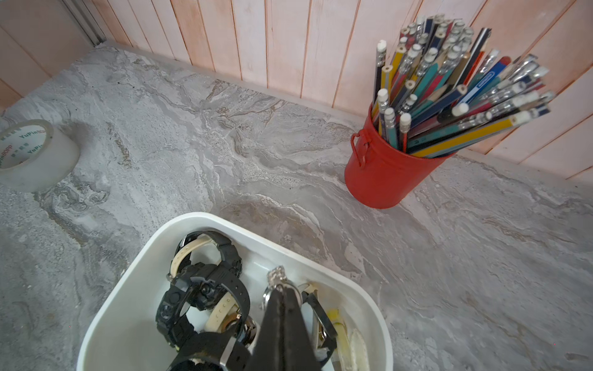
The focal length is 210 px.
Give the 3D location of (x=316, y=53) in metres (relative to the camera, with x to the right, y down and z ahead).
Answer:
(0.057, -0.212, 0.364)

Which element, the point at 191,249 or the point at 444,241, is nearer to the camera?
the point at 191,249

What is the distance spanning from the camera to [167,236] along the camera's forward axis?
0.226 meters

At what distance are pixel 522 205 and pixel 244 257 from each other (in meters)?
0.400

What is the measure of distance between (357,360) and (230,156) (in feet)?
0.968

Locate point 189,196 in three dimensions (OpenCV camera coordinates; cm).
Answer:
(-14.5, 1.9, 31.6)

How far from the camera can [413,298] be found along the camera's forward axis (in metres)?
0.245

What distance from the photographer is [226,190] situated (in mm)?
319

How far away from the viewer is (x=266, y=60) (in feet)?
1.352

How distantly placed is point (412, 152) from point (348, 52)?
21.7 cm

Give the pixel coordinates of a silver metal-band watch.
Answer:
[277, 276]

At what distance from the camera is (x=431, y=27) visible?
0.572 feet

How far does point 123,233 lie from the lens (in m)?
0.291

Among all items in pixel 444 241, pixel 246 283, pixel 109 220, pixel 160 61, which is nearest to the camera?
pixel 246 283

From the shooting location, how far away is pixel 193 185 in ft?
1.065

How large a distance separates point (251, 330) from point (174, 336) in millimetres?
68

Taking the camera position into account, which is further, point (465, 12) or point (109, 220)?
point (109, 220)

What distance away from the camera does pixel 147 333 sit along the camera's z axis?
0.721ft
